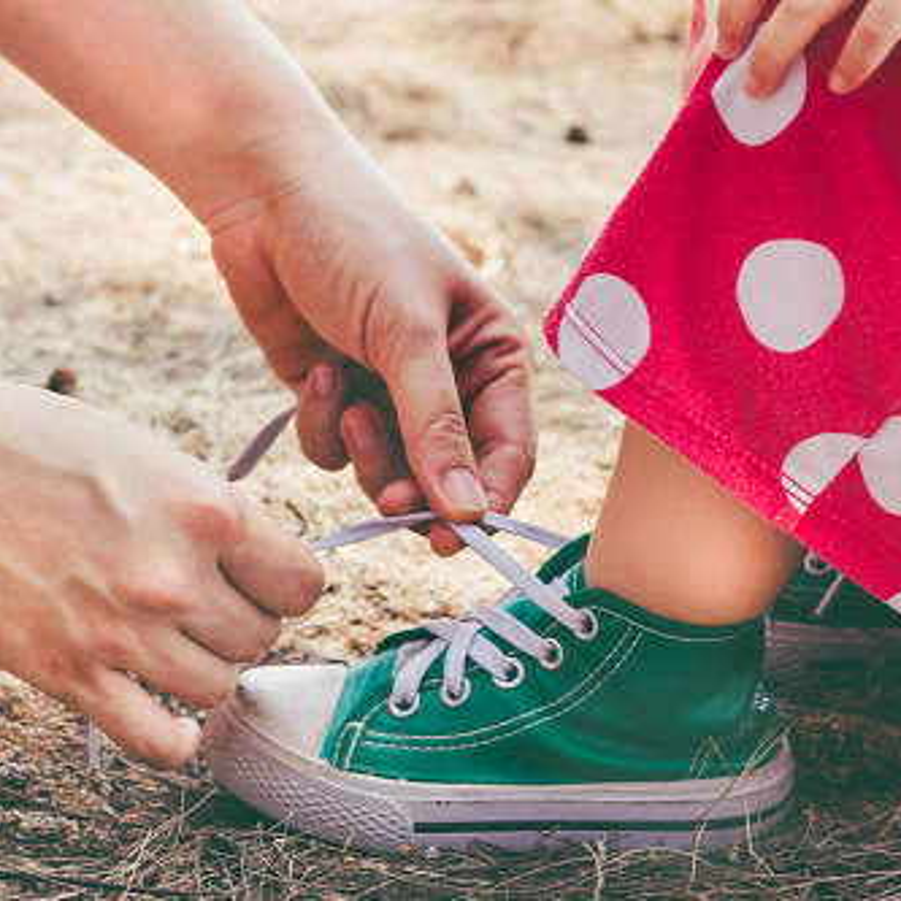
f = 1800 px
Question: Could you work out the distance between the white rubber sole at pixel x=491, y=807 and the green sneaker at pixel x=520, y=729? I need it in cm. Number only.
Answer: 2.6

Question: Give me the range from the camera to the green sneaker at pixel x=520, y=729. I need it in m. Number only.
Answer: 0.568

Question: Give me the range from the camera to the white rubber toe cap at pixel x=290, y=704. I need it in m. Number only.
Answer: 0.576

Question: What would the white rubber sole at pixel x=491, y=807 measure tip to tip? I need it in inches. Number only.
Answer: 7.0

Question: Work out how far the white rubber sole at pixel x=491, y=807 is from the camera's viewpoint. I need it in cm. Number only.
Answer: 56.7

